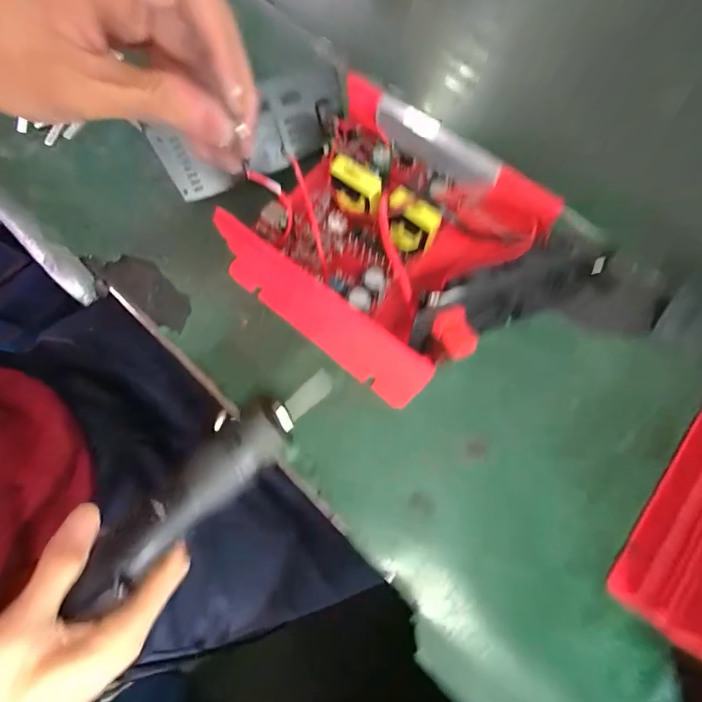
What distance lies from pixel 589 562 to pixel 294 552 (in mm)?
305

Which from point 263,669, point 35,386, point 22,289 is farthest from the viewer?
point 263,669

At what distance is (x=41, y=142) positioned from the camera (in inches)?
12.15

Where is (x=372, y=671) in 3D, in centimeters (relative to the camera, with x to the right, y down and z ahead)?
(5.4, 78.9, 88.7)

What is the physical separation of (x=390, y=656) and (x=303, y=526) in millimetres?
755

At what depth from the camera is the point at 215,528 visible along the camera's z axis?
0.402m

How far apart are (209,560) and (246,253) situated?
1.103ft

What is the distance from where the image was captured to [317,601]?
418 mm

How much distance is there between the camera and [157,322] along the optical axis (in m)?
0.268

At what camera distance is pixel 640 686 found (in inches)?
7.86

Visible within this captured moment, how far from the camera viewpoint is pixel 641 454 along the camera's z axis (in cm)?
23.5

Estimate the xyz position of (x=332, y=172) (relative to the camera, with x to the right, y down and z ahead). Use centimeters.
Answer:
(-1.2, -11.7, 23.6)

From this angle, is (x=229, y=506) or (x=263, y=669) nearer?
(x=229, y=506)

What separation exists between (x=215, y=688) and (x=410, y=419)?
108.1cm

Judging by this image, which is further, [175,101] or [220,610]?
[220,610]

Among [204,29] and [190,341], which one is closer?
[204,29]

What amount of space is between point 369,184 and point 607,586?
0.933 ft

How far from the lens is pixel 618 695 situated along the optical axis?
0.198 metres

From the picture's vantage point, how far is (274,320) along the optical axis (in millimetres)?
262

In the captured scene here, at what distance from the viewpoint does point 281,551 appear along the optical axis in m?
0.412

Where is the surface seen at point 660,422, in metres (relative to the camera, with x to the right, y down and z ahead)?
(0.204, 0.047, 0.237)

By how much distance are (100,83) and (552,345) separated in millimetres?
276

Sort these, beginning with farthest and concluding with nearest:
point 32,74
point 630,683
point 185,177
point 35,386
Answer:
point 35,386, point 185,177, point 630,683, point 32,74
